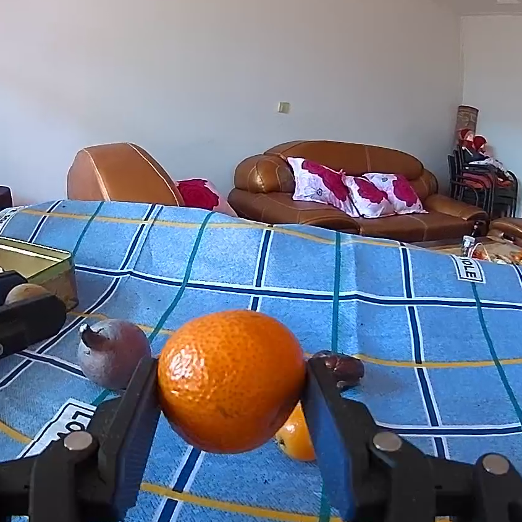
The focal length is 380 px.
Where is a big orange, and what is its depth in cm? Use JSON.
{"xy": [230, 367], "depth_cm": 9.6}
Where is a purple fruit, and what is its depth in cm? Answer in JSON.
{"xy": [109, 351], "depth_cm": 23.1}
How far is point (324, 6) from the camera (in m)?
2.518
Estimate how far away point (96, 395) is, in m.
0.242
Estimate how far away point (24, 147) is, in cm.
210.7
